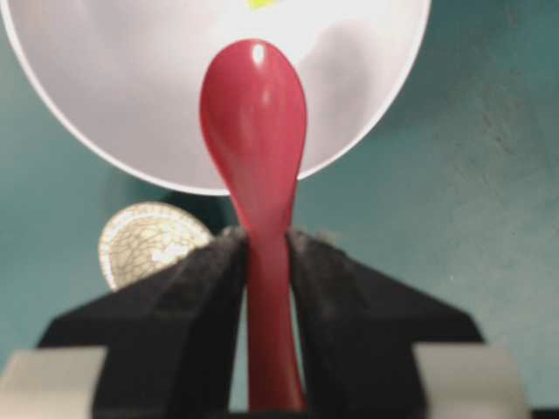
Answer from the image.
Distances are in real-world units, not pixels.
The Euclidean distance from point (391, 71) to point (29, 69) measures 0.139m.
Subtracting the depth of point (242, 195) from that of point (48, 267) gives 0.179m.
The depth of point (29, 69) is 0.215m.
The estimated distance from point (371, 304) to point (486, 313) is 0.281m.
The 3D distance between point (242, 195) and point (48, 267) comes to 0.222m.
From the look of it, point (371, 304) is 0.090m from the camera.
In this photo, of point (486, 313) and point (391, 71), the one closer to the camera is point (391, 71).
